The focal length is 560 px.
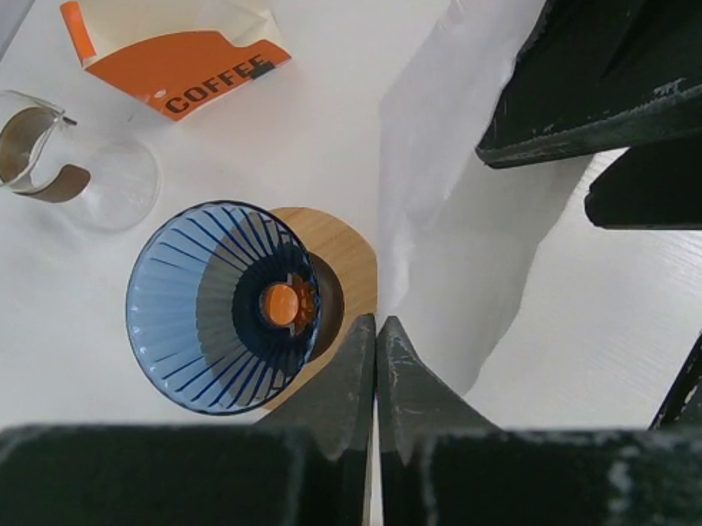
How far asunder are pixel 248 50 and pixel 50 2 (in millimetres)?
271

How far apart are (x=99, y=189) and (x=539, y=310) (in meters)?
0.415

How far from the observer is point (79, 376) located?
20.57 inches

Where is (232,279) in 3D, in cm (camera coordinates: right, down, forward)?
(-6.2, 0.9, 29.9)

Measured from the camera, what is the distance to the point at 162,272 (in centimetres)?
27.2

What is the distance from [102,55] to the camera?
40.2 cm

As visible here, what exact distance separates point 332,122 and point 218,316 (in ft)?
0.820

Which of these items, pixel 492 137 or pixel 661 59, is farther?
pixel 492 137

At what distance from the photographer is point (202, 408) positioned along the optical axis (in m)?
0.251

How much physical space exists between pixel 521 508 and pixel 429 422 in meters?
0.047

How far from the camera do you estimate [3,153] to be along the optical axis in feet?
1.431

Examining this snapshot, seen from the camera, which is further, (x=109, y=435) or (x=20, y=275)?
(x=20, y=275)

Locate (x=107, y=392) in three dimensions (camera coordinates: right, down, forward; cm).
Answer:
(-21.7, 11.6, 51.2)

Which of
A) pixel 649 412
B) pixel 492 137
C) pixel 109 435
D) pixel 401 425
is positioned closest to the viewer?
pixel 109 435

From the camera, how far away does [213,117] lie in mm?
519

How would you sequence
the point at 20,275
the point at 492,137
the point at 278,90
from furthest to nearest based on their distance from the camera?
the point at 20,275 > the point at 278,90 > the point at 492,137

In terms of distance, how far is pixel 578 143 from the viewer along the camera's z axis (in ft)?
0.344

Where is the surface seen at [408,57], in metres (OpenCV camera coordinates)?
(0.050, -0.177, 0.476)

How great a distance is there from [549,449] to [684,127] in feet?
0.256

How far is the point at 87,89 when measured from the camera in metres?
0.561

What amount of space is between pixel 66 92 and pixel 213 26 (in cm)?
22.8

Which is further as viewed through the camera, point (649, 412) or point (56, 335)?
point (56, 335)

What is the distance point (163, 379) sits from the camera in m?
0.260
